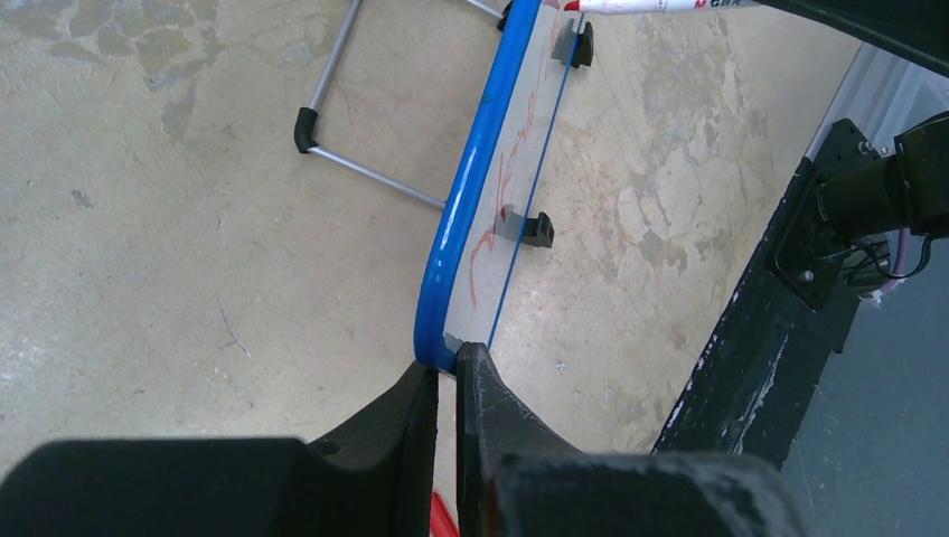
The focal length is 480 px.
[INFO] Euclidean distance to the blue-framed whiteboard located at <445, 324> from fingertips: 0.053 m
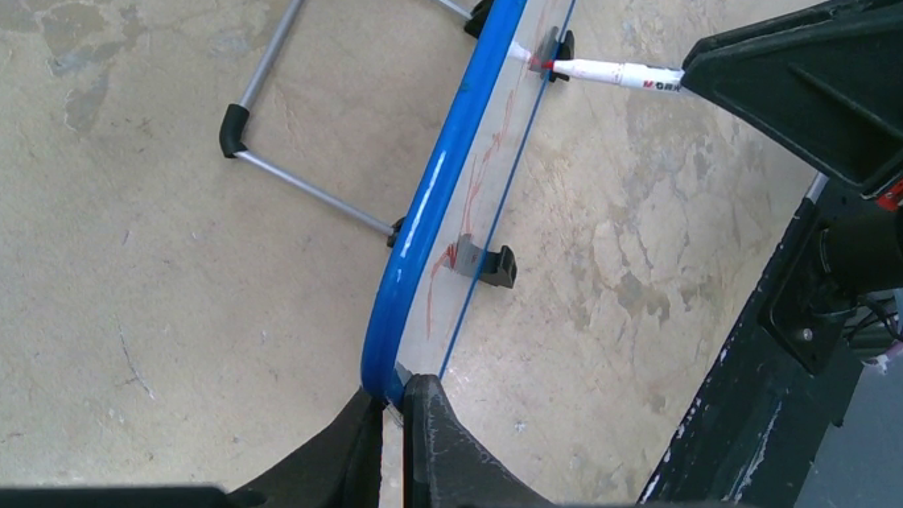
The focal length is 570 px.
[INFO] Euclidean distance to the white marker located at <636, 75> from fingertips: 0.170 m
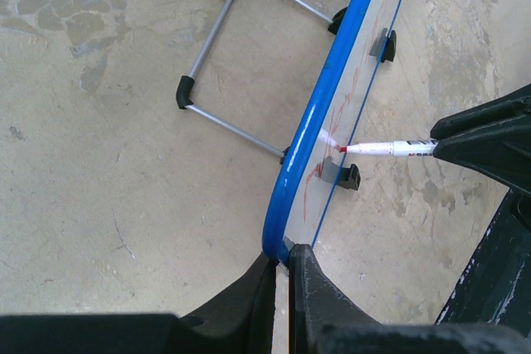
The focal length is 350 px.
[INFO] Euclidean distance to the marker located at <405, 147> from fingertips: 0.108 m
